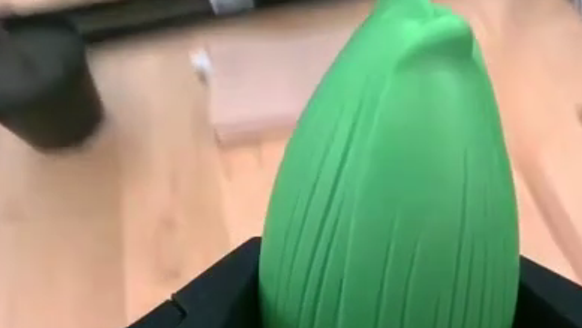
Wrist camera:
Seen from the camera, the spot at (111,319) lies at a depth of 41.5 centimetres.
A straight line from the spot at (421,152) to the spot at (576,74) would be 55.2 centimetres long.
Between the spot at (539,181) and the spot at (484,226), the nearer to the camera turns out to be the spot at (484,226).
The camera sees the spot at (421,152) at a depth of 6.9 centimetres.
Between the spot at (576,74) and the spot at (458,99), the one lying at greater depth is the spot at (576,74).
